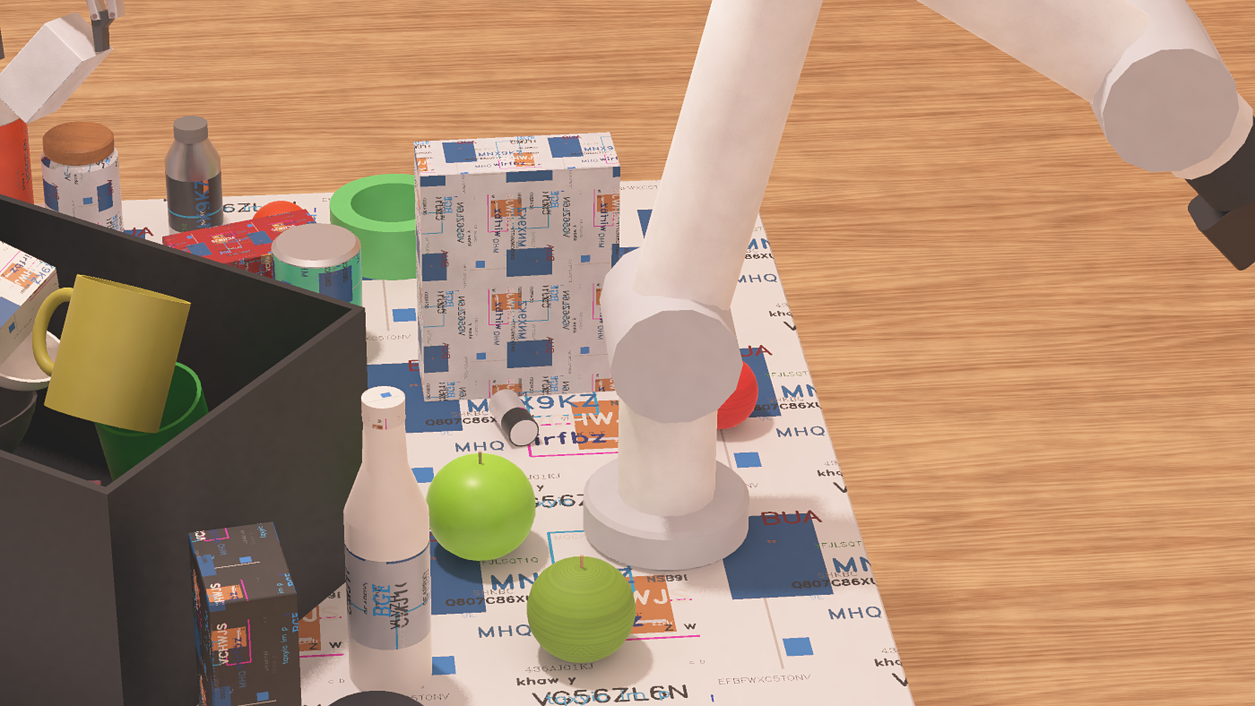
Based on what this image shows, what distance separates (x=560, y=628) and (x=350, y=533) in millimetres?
171

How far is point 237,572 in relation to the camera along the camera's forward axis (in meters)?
2.190

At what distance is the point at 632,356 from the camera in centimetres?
241.2

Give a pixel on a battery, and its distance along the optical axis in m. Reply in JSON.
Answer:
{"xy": [514, 417], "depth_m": 2.646}

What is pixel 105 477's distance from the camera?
2.601m

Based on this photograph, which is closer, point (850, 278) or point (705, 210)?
point (705, 210)

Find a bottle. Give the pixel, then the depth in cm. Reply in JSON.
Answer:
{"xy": [193, 177], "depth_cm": 290.6}

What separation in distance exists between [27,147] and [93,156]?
0.075 meters

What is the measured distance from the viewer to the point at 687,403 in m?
2.436

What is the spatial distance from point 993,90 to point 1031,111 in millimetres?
81

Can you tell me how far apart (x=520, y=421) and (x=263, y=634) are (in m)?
0.506

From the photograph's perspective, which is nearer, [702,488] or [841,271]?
[702,488]

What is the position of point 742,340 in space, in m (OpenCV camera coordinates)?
(0.098, -0.011, 2.811)

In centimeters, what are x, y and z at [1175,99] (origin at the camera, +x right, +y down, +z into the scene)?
(38.7, -17.9, 232.1)

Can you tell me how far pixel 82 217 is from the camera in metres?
2.909

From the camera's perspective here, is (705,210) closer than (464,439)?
Yes

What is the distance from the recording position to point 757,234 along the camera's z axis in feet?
9.776

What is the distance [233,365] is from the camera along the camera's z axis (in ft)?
8.159

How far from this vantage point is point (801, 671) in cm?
238.9
